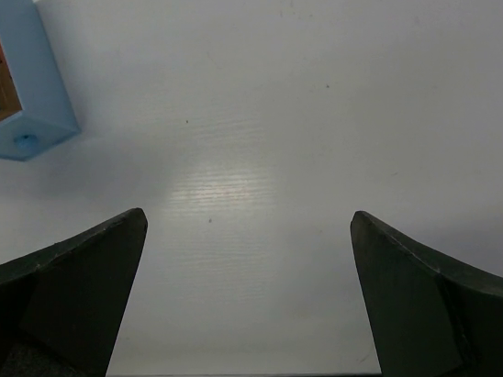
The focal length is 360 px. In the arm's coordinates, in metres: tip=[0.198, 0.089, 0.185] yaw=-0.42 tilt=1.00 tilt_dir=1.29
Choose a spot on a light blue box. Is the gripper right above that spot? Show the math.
Light blue box: pixel (45, 123)
Going straight down, the gripper lands at: (297, 216)
Offset right in the picture ~ -0.221 m
Offset up in the picture ~ 0.082 m
Picture right, in the arm's axes = (cos(yaw), sin(yaw)) = (cos(-0.42), sin(-0.42)) = (0.913, -0.408)
Picture up, in the arm's axes = (-sin(yaw), cos(yaw)) = (0.408, 0.913)
Move = offset right * picture right + offset up * picture up = -0.221 * (0.913, -0.408) + 0.082 * (0.408, 0.913) = (-0.168, 0.165) m
Goal = tip + move = (0.198, 0.089) + (-0.168, 0.165) = (0.030, 0.254) m
Length of the move = sqrt((-0.168)**2 + 0.165**2) = 0.235 m
Lined up (within 0.02 m)? 0.235 >= 0.02, so no
